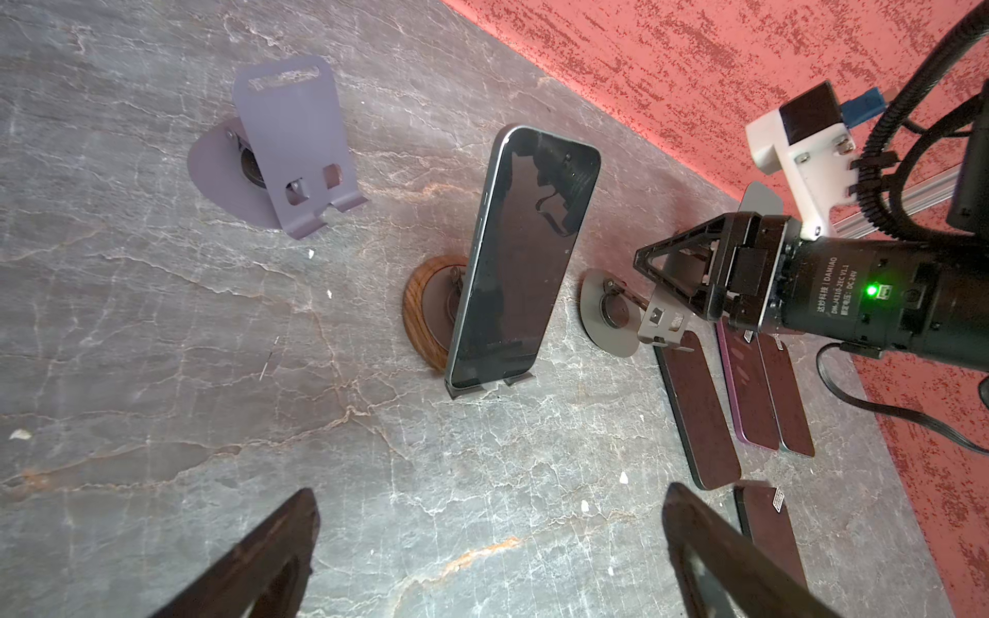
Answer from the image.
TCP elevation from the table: 13.5 centimetres.
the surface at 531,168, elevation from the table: 12.7 centimetres.
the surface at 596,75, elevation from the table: 1.9 centimetres.
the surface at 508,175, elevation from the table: 12.4 centimetres.
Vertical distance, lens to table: 23.0 centimetres.
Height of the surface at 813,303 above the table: 15.8 centimetres.
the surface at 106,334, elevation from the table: 0.0 centimetres.
